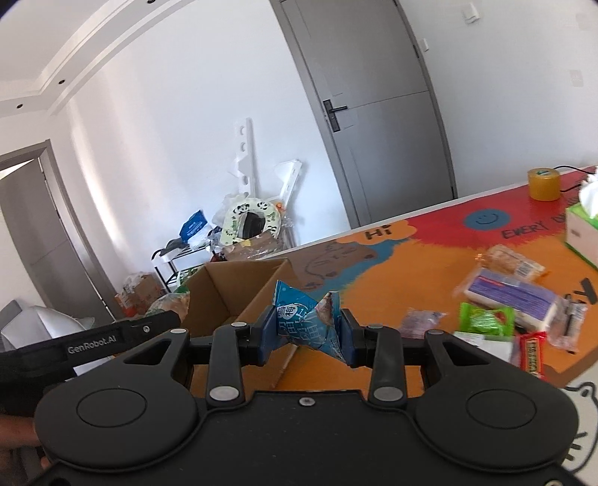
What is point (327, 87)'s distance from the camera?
1.66m

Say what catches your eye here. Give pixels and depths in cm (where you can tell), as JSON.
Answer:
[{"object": "crumpled blue snack packet", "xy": [310, 317], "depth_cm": 12.8}, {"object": "yellow tape roll", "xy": [544, 183], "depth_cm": 39.3}, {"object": "colourful table mat", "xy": [393, 276], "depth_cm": 39.8}, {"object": "green tissue box", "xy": [582, 232]}]

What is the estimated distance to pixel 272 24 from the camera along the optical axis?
1473 millimetres

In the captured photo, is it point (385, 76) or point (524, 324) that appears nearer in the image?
point (524, 324)

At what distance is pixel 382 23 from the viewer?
1419mm

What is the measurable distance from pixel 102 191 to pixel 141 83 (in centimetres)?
104.9

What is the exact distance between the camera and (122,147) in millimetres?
1880

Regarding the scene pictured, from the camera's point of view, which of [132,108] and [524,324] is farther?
[132,108]

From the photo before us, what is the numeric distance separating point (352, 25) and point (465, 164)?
3.973ft

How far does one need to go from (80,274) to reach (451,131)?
3.40m

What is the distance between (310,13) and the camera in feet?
4.67

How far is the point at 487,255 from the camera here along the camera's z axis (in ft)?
1.02

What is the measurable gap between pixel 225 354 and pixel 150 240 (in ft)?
8.34

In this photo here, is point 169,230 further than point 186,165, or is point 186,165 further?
point 169,230

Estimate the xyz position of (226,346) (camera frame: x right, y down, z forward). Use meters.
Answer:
(-0.024, 0.030, 0.079)

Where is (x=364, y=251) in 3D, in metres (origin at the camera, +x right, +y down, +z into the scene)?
(0.104, 0.008, 0.501)

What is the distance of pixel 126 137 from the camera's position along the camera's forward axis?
6.053ft

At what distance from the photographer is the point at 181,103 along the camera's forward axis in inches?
68.09
